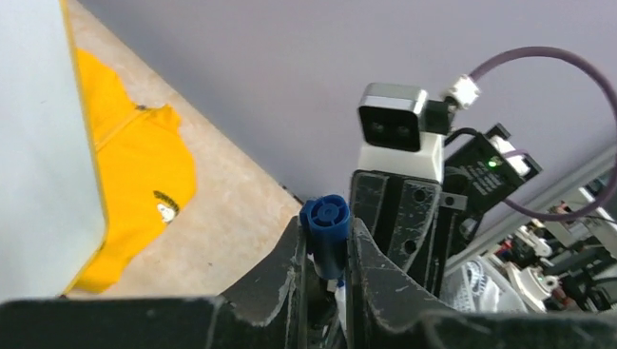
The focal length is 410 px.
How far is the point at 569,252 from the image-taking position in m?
1.290

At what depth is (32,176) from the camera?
12.70 inches

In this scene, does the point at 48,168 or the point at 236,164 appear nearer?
the point at 48,168

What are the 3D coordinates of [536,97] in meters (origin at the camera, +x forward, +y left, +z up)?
(0.709, -0.407, 0.137)

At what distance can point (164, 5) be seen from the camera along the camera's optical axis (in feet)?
2.601

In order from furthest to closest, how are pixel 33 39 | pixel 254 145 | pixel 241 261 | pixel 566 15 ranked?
pixel 254 145, pixel 566 15, pixel 241 261, pixel 33 39

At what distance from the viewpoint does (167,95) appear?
2.464 ft

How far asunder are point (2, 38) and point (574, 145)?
827 mm

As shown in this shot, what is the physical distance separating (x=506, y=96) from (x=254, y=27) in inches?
18.87

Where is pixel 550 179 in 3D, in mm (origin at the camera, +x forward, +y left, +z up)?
(762, -466, -9)

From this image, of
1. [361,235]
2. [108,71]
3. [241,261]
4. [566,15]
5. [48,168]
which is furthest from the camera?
[566,15]

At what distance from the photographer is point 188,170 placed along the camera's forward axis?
1.910 ft

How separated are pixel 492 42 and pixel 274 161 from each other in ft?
1.567

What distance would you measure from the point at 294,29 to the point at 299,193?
0.339m

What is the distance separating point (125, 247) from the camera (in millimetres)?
450

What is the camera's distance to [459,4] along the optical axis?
2.223 ft

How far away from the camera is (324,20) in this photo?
2.420 ft

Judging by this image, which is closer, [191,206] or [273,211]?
[191,206]

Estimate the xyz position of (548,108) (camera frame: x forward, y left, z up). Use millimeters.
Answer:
(713, -431, 118)

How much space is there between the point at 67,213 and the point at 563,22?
0.751 m

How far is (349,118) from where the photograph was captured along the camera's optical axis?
2.638 ft

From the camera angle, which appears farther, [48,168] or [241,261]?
[241,261]

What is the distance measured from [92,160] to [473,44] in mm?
615
